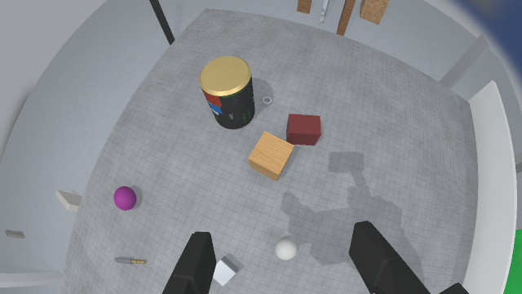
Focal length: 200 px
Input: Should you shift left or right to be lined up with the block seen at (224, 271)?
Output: left
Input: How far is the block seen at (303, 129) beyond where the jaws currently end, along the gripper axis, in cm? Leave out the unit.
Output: 20
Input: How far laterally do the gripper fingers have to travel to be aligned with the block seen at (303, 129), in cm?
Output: 5 right
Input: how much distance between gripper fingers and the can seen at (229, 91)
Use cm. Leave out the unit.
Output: 20
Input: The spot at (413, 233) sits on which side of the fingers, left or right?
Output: right
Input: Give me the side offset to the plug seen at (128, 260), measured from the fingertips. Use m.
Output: 0.24 left
